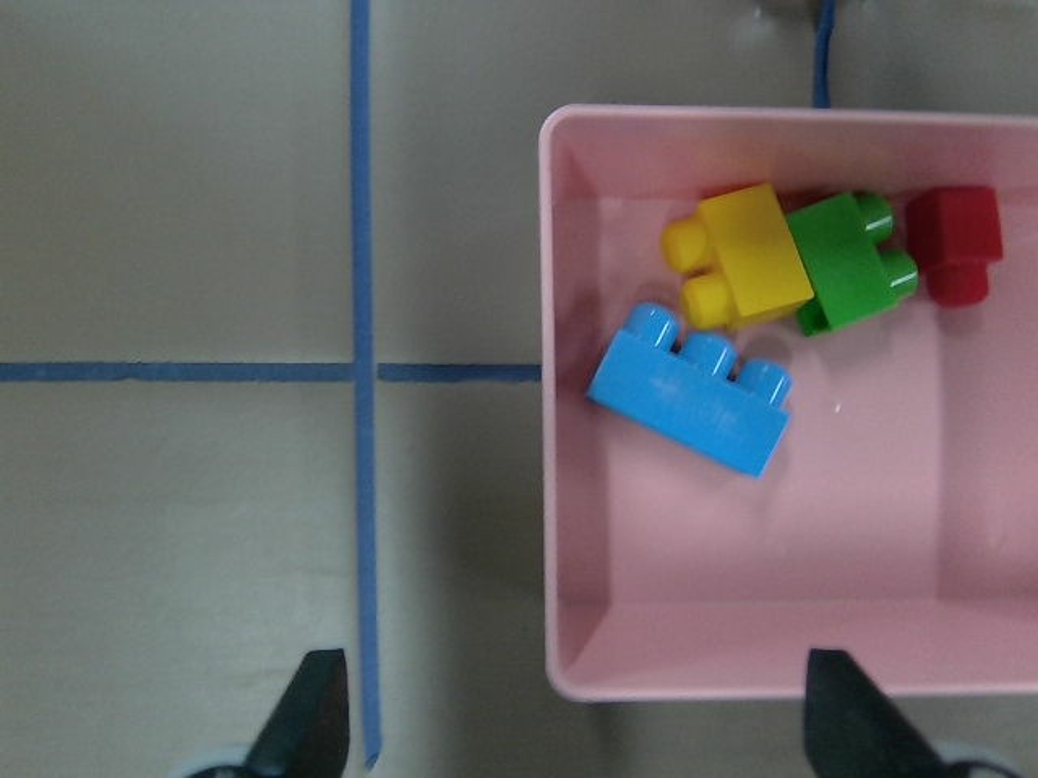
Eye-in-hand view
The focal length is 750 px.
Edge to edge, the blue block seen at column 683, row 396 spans 5.7 centimeters.
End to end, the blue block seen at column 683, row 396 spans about 9.3 centimeters.
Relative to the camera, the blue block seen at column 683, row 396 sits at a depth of 36.1 centimeters.
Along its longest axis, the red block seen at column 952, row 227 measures 6.0 centimeters.
